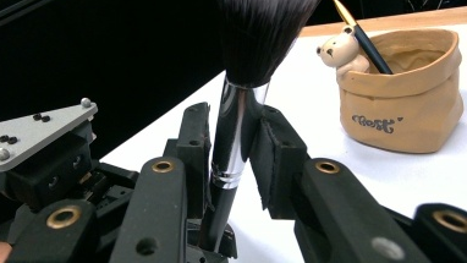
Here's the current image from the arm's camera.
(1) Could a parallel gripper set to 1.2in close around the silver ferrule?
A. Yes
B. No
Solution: A
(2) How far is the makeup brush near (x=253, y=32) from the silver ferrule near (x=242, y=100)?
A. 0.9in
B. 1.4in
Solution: A
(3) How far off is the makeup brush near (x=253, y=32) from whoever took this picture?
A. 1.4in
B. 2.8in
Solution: B
